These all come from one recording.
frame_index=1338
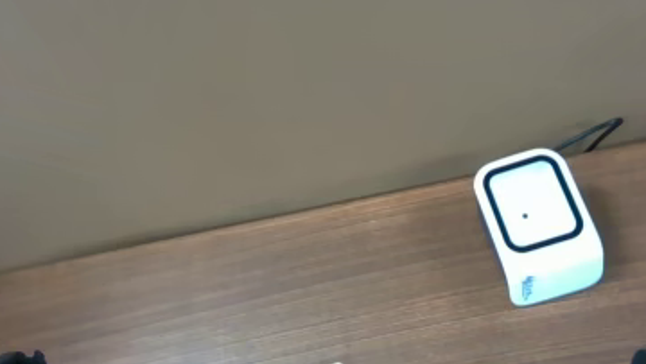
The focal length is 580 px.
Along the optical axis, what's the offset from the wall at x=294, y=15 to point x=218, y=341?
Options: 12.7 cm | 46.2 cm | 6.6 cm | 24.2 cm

12.7 cm

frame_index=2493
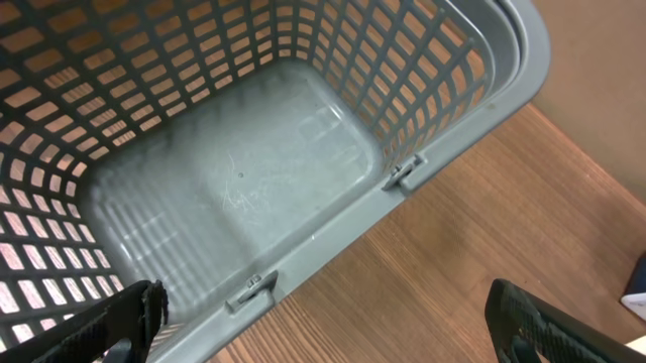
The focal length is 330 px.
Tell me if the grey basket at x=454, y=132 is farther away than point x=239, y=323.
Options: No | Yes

Yes

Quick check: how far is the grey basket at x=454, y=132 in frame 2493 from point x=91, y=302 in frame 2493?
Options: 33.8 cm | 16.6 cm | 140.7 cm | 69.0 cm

33.8 cm

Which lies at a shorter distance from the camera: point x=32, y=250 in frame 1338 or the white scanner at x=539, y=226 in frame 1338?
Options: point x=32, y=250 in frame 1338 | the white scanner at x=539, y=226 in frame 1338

the white scanner at x=539, y=226 in frame 1338

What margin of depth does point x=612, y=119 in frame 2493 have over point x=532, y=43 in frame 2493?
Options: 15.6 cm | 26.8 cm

26.8 cm

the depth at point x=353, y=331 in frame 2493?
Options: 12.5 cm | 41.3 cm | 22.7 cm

41.3 cm

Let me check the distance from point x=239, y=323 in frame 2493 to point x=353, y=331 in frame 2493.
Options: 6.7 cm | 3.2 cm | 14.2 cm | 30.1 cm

30.1 cm

